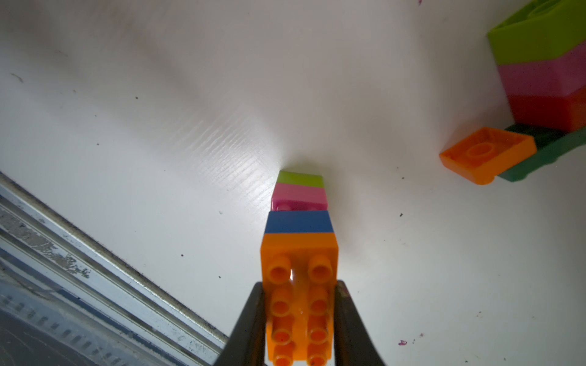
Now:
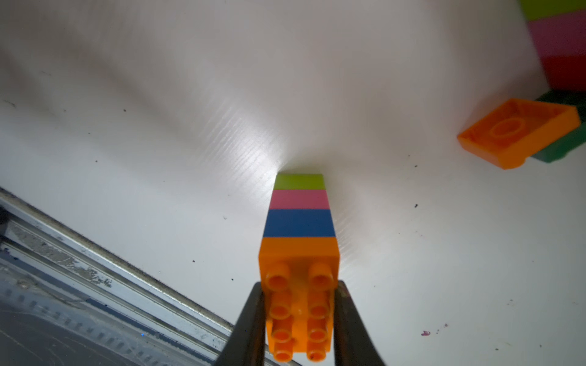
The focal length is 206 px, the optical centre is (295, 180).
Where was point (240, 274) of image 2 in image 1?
[229, 272]
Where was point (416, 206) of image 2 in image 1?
[401, 215]
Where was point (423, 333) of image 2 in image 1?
[400, 342]
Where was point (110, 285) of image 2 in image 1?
[87, 276]
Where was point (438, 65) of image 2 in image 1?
[426, 91]
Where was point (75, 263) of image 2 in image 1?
[53, 249]
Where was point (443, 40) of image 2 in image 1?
[431, 71]
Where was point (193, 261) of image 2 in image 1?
[182, 255]
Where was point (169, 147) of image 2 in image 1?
[175, 137]
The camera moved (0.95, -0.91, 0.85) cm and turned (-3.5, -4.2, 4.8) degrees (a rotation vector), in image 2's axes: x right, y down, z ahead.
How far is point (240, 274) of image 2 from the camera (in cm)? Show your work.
Match in image 1: (229, 272)
Lens distortion: small, but non-square pixels can throw off triangulation
Depth ~ 18.2 cm
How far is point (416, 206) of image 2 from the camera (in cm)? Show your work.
Match in image 1: (401, 215)
Lens distortion: small
Without the rotation = (401, 215) rotated by (3.5, 4.2, -4.8) degrees = (422, 193)
Parallax in y = 193 - 206 = -13 px
Pixels from centre = 193 - 180 = 13 px
Depth = (focal length * move down - pixels from centre * move ahead) / parallax = (206 * (-0.91) - 13 * 0.85) / (-13) = (-187.46 - 11.05) / (-13) = -198.51 / (-13) = 15.3 cm
